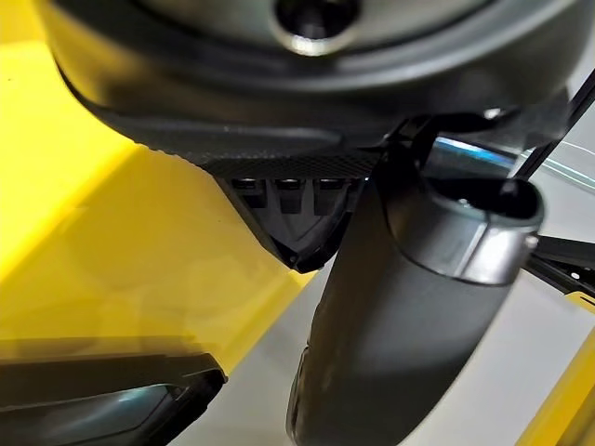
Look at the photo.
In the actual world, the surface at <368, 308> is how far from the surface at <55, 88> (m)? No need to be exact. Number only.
0.13
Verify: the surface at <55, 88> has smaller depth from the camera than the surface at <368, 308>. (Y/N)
N.
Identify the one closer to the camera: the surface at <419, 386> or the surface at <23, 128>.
surface at <419, 386>
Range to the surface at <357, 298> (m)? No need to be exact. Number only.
0.07
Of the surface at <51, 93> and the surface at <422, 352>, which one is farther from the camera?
surface at <51, 93>
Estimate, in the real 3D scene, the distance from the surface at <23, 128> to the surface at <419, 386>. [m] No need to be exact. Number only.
0.15
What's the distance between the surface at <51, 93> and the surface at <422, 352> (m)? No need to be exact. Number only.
0.15
